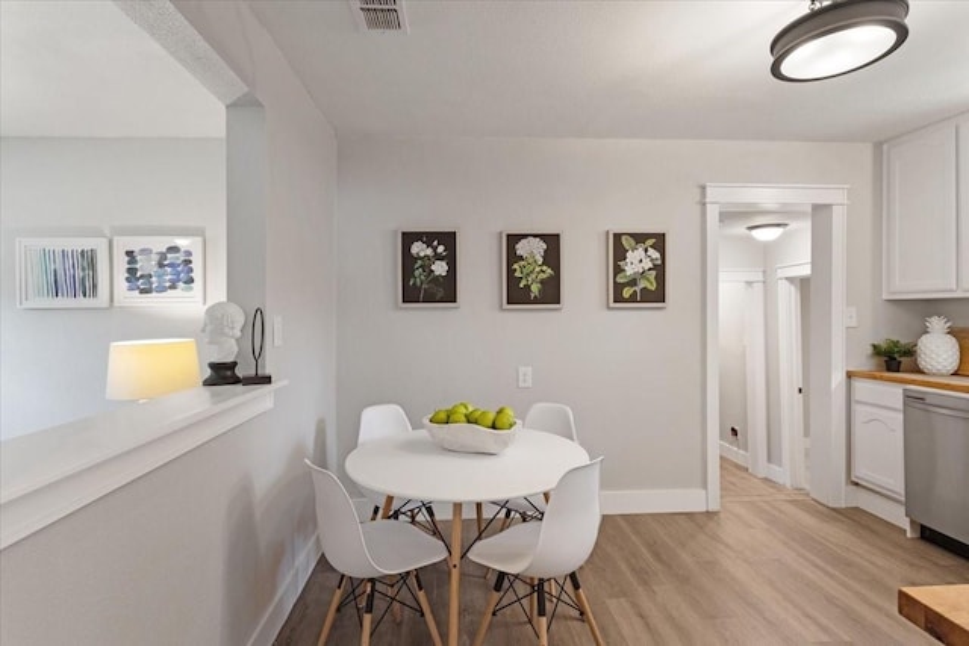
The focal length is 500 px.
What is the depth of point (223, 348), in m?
1.82
